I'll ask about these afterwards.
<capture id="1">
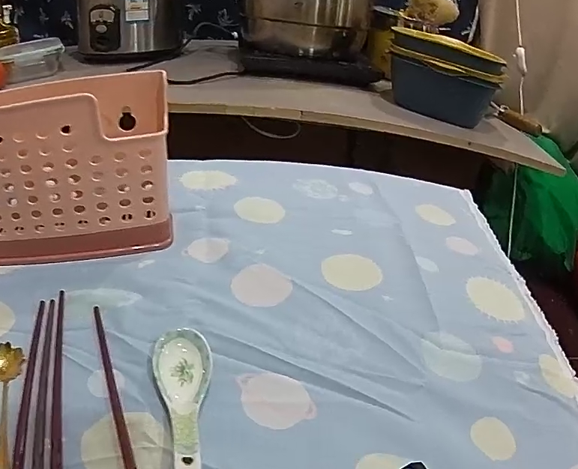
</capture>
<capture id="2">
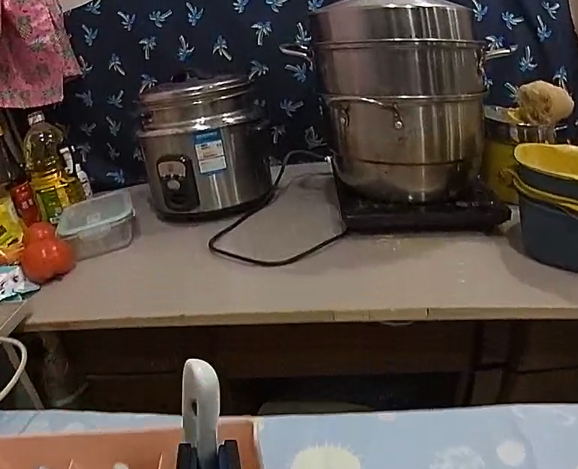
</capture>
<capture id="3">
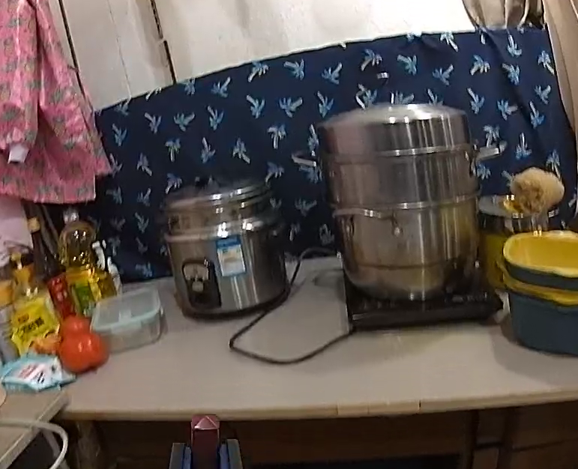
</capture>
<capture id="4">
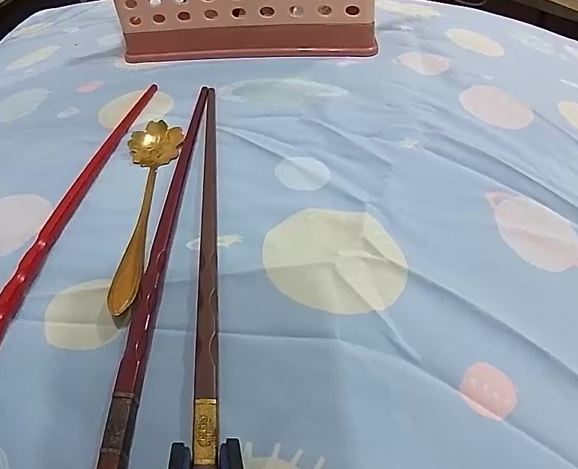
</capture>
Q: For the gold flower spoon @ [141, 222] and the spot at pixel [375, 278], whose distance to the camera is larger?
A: gold flower spoon @ [141, 222]
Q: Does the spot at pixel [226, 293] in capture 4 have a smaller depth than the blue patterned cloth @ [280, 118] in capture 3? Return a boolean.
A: true
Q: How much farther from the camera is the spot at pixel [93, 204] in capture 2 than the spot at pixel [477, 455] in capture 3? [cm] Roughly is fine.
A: 14
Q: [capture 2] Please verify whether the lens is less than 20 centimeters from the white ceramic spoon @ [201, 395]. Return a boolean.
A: true
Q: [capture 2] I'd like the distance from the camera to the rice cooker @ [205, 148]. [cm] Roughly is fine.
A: 81
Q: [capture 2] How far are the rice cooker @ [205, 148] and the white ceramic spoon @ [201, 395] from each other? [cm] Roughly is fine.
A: 74
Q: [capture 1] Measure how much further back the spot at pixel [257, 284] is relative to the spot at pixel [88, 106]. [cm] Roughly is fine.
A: 5
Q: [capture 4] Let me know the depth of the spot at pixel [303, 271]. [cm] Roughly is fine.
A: 16
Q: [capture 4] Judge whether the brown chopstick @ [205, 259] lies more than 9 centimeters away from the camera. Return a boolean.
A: true
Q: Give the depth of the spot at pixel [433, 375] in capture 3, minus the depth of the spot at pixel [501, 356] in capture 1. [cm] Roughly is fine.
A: 30
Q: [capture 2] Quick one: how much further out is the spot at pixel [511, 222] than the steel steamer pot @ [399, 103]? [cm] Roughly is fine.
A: 11
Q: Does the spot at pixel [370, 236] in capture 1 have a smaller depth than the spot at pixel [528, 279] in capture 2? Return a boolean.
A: true
